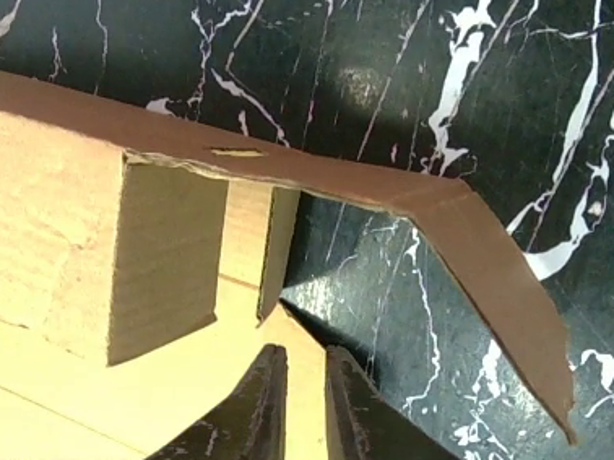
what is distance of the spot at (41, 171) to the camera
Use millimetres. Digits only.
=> 137
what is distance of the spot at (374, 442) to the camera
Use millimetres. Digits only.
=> 87
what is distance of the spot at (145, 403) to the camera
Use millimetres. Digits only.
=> 255
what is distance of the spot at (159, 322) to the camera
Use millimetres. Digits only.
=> 154
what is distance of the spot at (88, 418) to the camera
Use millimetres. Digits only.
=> 270
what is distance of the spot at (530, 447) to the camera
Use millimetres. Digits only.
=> 196
